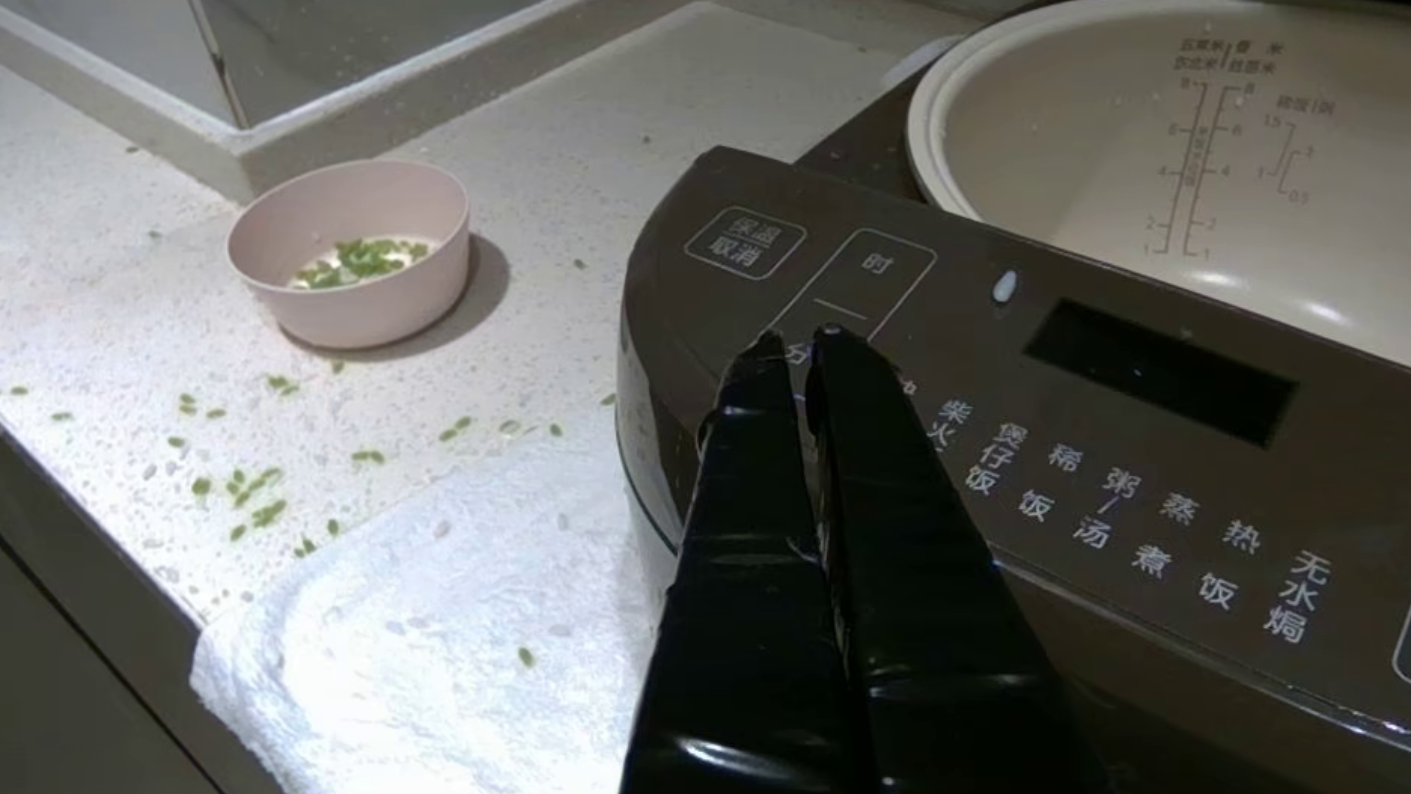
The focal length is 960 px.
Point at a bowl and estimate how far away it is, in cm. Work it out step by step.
Position in the image: (375, 198)
Opposite edges: (231, 260), (469, 249)
Span in pixels = √((469 − 231)² + (260 − 249)²) = 238 px
Actual span ≈ 12.3 cm
Depth = focal length × actual span ÷ span in pixels = 960 × 12.3 ÷ 238 = 49.6 cm
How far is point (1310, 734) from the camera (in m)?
0.125
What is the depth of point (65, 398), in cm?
46.2
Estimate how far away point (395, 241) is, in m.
0.542
